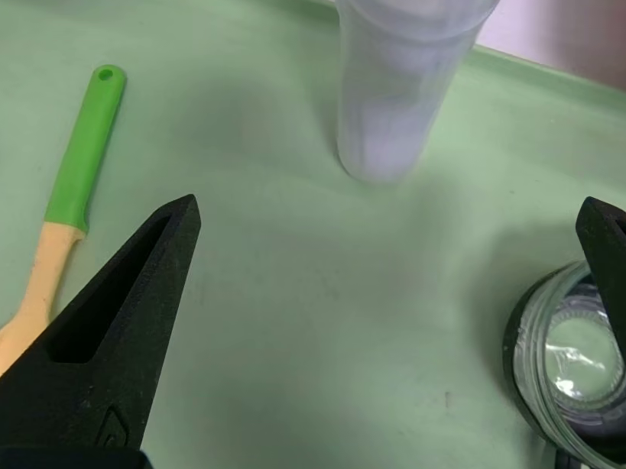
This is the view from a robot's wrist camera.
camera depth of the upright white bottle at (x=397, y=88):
14 cm.
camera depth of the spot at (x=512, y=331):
19 cm.
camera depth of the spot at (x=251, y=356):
21 cm.
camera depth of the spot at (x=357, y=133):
18 cm.
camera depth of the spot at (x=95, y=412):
7 cm.
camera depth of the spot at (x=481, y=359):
20 cm.
